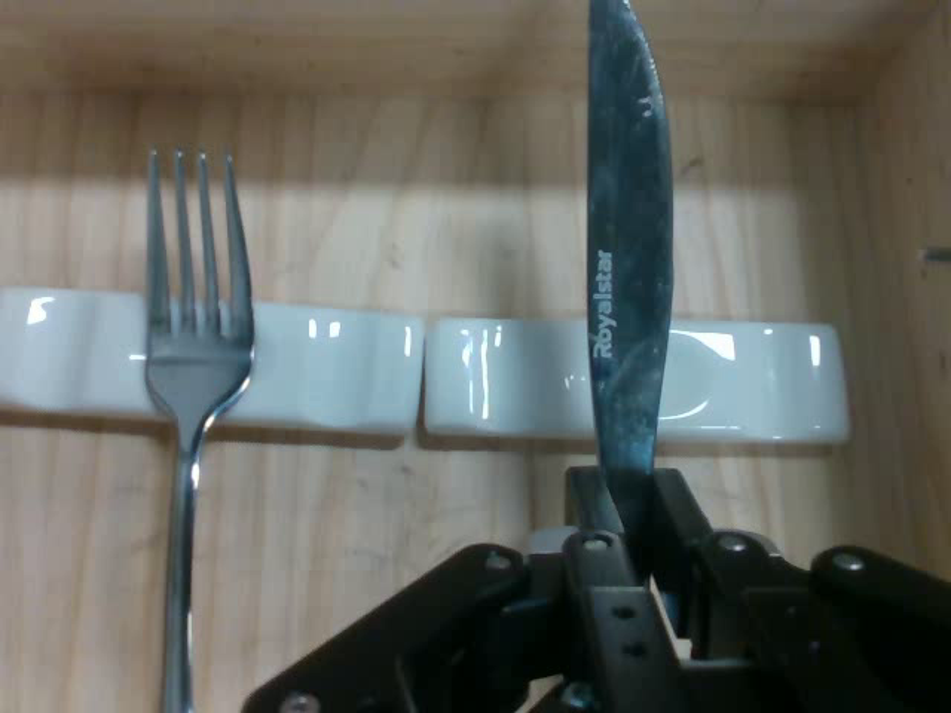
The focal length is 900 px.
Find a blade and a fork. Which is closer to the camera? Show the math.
Blade: pixel (629, 137), depth ≈ 17.4 cm
Fork: pixel (199, 357), depth ≈ 23.7 cm
Depths: 17.4 < 23.7
Answer: blade
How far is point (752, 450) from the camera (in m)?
0.251
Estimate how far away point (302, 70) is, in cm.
26.4
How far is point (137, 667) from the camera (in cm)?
22.8
